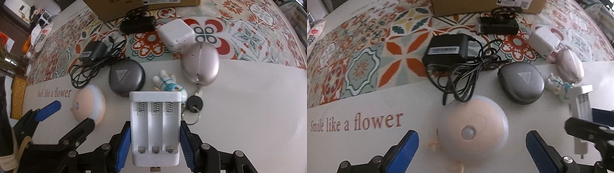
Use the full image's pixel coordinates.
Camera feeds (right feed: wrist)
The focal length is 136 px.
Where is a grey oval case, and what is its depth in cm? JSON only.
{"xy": [521, 83], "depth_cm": 14.4}
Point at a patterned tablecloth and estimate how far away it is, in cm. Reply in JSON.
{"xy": [363, 67], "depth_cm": 17.6}
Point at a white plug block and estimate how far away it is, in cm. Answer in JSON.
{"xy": [545, 39], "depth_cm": 17.3}
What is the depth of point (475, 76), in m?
0.146
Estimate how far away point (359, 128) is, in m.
0.138
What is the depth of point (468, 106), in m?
0.126
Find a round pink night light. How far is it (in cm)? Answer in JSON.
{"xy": [473, 131], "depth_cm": 11.6}
